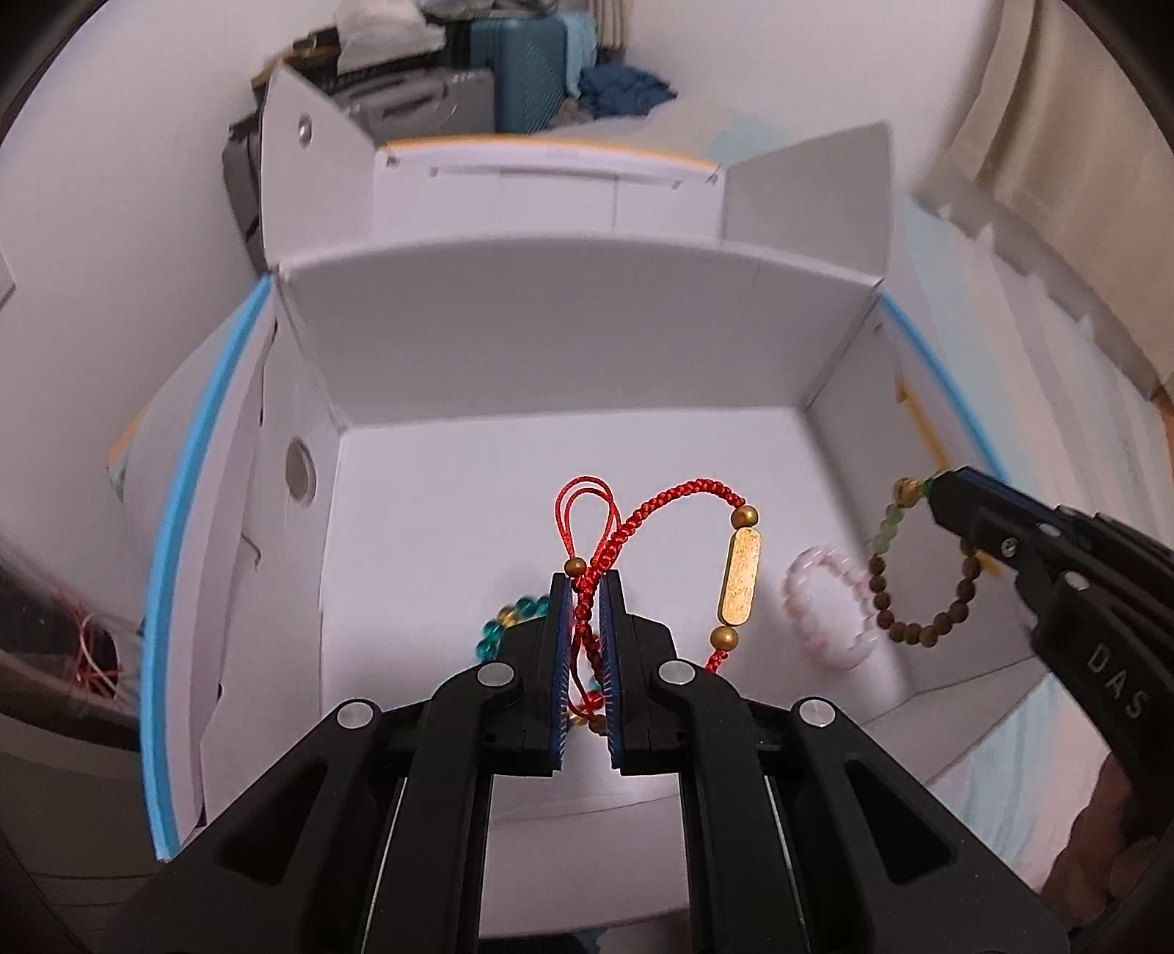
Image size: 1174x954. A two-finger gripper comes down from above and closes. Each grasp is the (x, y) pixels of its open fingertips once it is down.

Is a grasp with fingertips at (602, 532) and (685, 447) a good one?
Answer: No

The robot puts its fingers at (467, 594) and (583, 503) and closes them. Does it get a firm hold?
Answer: No

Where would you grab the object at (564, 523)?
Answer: [[522, 497], [640, 506]]

